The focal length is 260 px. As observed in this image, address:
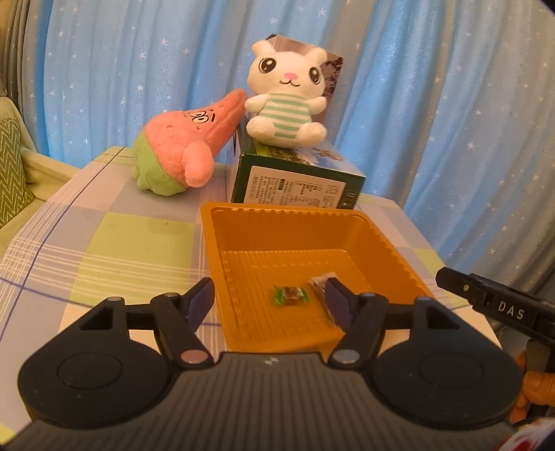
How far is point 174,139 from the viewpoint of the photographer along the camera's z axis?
39.0 cm

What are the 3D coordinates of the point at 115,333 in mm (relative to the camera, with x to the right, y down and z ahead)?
(-47, 34, 63)

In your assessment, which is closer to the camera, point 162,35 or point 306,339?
point 306,339

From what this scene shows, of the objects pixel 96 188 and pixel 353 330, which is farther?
pixel 96 188

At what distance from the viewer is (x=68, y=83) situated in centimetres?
68.3

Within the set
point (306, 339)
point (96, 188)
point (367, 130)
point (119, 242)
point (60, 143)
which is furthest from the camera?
point (60, 143)

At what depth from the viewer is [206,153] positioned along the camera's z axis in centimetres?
39.8

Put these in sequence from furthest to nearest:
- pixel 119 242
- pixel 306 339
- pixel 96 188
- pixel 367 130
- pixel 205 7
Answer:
pixel 367 130 > pixel 205 7 > pixel 96 188 > pixel 119 242 > pixel 306 339

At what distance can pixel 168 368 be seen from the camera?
0.05 metres

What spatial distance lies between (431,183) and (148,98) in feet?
3.12

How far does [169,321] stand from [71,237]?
0.33 meters

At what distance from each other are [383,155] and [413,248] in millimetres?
327

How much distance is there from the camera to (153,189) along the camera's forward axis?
0.41 m

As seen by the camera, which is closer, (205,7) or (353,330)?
(353,330)

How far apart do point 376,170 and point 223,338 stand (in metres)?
0.68

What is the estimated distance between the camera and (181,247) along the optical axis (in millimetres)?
349

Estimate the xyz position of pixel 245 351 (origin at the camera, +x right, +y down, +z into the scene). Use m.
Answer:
(-0.020, 0.101, 0.180)

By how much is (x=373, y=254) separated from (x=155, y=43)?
0.77 m

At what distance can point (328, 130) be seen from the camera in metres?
0.62

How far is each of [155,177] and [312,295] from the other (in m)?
0.30

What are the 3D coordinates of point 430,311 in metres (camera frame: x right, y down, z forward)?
(0.059, 0.034, 0.077)

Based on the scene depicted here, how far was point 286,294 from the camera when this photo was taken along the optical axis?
1.010 ft

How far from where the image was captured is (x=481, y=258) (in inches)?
32.79
